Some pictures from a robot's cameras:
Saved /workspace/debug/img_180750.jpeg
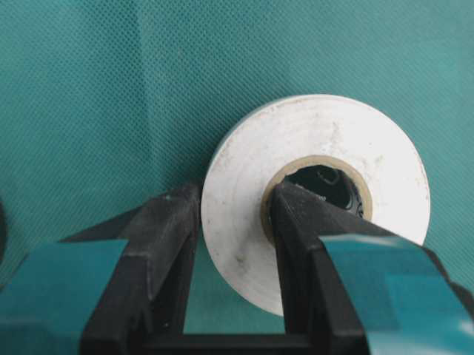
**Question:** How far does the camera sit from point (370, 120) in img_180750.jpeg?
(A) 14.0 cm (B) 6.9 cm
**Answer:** (A)

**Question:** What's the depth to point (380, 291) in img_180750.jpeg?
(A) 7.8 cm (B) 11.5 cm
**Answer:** (A)

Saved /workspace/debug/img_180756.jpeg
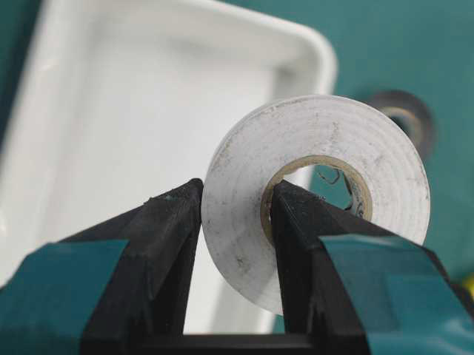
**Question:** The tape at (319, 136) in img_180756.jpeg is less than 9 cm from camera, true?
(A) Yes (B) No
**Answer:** (B)

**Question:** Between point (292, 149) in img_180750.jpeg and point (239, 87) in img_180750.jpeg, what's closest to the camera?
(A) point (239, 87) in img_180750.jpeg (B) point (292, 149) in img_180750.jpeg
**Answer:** (B)

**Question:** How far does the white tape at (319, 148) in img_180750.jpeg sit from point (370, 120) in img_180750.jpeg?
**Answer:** 1.7 cm

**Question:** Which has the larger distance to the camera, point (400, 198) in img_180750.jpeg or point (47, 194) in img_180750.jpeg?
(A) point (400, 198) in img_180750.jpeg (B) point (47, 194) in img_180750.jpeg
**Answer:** (B)

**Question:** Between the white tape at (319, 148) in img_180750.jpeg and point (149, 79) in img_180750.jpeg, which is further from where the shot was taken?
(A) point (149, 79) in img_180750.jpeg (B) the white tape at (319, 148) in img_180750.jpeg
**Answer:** (A)

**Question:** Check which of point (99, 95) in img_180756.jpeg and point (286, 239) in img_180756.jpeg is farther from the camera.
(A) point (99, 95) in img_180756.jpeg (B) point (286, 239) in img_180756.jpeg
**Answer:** (A)

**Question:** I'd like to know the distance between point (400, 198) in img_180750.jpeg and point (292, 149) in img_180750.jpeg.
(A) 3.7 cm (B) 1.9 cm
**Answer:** (A)

